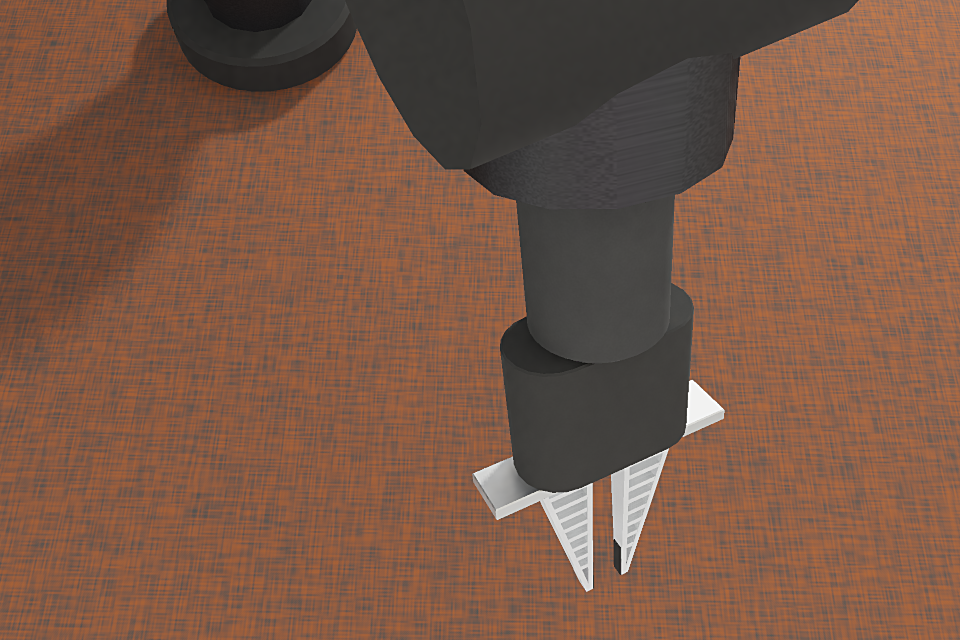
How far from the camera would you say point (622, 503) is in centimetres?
36.1

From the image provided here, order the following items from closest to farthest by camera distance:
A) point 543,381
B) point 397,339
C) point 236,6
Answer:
1. point 543,381
2. point 397,339
3. point 236,6

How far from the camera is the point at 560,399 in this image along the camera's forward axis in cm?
28.8

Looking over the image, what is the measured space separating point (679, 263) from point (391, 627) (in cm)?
30.4

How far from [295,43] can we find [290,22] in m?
0.02

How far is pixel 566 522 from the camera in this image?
355 mm

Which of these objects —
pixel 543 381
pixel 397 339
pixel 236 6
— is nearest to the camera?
pixel 543 381

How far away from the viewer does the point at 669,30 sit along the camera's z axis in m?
0.19

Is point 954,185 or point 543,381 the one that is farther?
point 954,185

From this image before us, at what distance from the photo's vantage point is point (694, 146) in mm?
222

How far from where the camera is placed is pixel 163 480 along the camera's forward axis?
0.51 m

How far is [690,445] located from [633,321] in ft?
0.91

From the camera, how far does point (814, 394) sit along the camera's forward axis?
540 millimetres

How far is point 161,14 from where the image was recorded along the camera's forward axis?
0.67 meters

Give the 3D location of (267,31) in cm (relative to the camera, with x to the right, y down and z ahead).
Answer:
(-15.6, -21.2, 61.4)

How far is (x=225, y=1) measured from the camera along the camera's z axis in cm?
59.1

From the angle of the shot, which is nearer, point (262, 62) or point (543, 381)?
point (543, 381)

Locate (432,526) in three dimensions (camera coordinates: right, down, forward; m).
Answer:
(-0.028, 0.124, 0.500)

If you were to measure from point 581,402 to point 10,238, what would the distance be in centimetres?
46.7

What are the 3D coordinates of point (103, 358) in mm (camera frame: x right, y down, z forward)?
(-244, 25, 542)

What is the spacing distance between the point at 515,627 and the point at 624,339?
26.6 centimetres

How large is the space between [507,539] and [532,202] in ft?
1.03

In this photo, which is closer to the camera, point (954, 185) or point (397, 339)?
point (397, 339)
